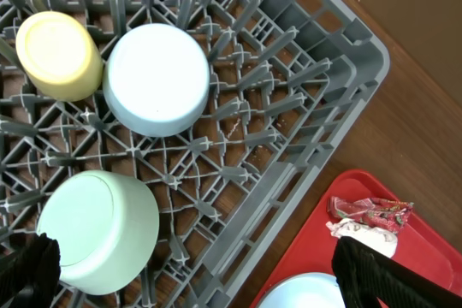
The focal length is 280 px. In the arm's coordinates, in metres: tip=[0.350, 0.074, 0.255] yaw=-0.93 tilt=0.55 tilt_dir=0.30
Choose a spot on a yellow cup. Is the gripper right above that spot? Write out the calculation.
Yellow cup: at (57, 52)
Where the gripper would land: (157, 198)
Error right in the image ~ -0.085 m
Error up in the image ~ 0.121 m
Image right, in the arm's axes = (cos(yaw), sin(yaw)) = (cos(-0.93), sin(-0.93)) = (0.598, -0.802)
Image up, in the arm's axes = (-sin(yaw), cos(yaw)) = (0.802, 0.598)
Move = error right * image right + error up * image up = -0.085 * (0.598, -0.802) + 0.121 * (0.802, 0.598) = (0.046, 0.141) m
Goal = tip + move = (0.350, 0.074) + (0.046, 0.141) = (0.396, 0.215) m
Length of the move = sqrt(0.046**2 + 0.141**2) = 0.148 m
Lined up (within 0.02 m)? 0.148 >= 0.02, so no
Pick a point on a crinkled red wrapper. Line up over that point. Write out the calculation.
Crinkled red wrapper: at (376, 212)
Where the gripper would land: (157, 198)
Error right in the image ~ 0.323 m
Error up in the image ~ -0.030 m
Image right, in the arm's axes = (cos(yaw), sin(yaw)) = (cos(-0.93), sin(-0.93)) = (0.598, -0.802)
Image up, in the arm's axes = (-sin(yaw), cos(yaw)) = (0.802, 0.598)
Move = error right * image right + error up * image up = 0.323 * (0.598, -0.802) + (-0.030) * (0.802, 0.598) = (0.169, -0.277) m
Goal = tip + move = (0.350, 0.074) + (0.169, -0.277) = (0.519, -0.203) m
Length of the move = sqrt(0.169**2 + (-0.277)**2) = 0.324 m
Lined up before moving (within 0.02 m)? 0.324 >= 0.02, so no
